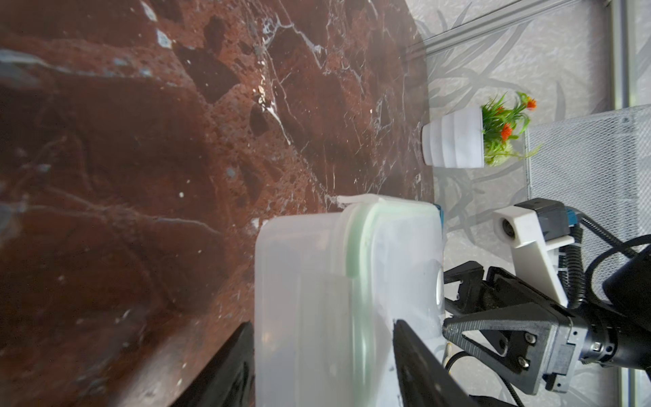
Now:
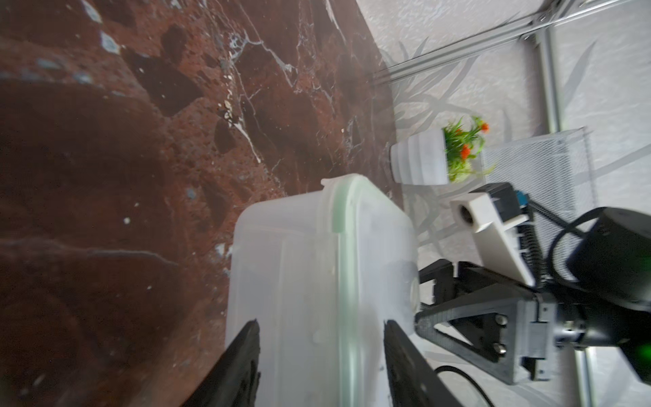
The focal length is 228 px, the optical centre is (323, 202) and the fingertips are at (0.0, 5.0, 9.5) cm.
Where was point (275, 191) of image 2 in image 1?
[303, 172]
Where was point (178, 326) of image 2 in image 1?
[223, 285]
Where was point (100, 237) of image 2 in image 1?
[163, 207]
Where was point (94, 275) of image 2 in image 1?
[159, 237]
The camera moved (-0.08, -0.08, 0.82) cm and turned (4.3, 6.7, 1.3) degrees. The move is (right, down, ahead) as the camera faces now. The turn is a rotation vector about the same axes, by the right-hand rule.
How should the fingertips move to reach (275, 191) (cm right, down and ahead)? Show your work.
Same point in image 1: (303, 172)
Lens distortion: small
Corrected for the turn = (303, 172) rotated by (-4.3, -6.7, -1.3) degrees = (275, 190)
Parallax in y = 190 - 191 = -1 px, too small to triangulate
Estimated depth ~ 16.3 cm
Right of the camera = (x - centre x) * depth / focal length = (275 - 323) * 16.3 / 228 = -3.4 cm
Down from the camera = (y - centre y) * depth / focal length = (191 - 202) * 16.3 / 228 = -0.8 cm
Offset = (right, down, depth) - fingertips = (-3.4, -0.8, 16.3) - (0.0, 5.0, 9.5) = (-3.4, -5.8, 6.8) cm
Would closing now pinch that exact spot? no
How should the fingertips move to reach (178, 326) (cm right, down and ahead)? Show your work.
Same point in image 1: (223, 285)
Lens distortion: small
Corrected for the turn = (223, 285) rotated by (-4.3, -6.7, -1.3) degrees = (188, 314)
Parallax in y = 314 - 326 = -12 px
Pixels from centre = 314 - 202 = 112 px
Depth = (focal length * move down - pixels from centre * move ahead) / parallax = (228 * (-0.08) - 112 * 0.82) / (-12) = (-18.24 - 91.84) / (-12) = -110.08 / (-12) = 9.2 cm
Right of the camera ~ -5.8 cm
Down from the camera ~ 4.7 cm
Offset = (right, down, depth) - fingertips = (-5.8, 4.7, 9.2) - (0.0, 5.0, 9.5) = (-5.8, -0.3, -0.3) cm
Would closing now pinch that exact spot? no
